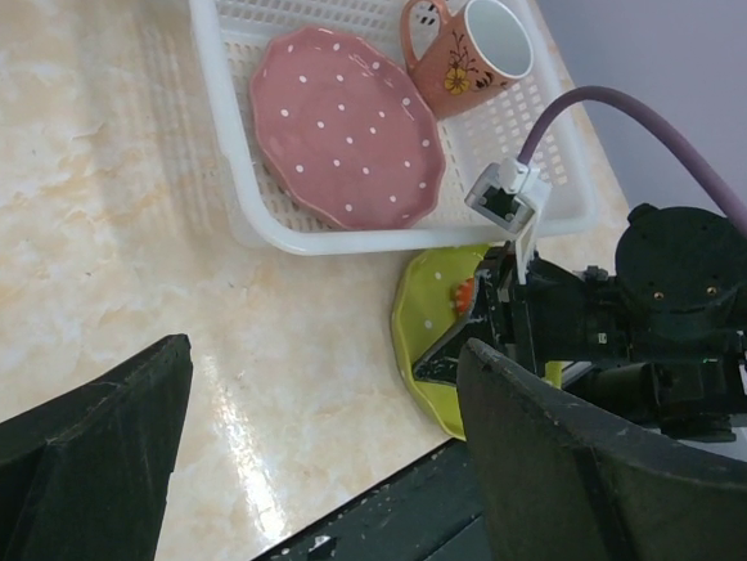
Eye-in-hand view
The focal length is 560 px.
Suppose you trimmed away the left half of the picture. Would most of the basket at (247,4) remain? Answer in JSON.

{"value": "no"}

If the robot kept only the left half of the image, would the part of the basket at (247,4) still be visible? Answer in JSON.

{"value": "yes"}

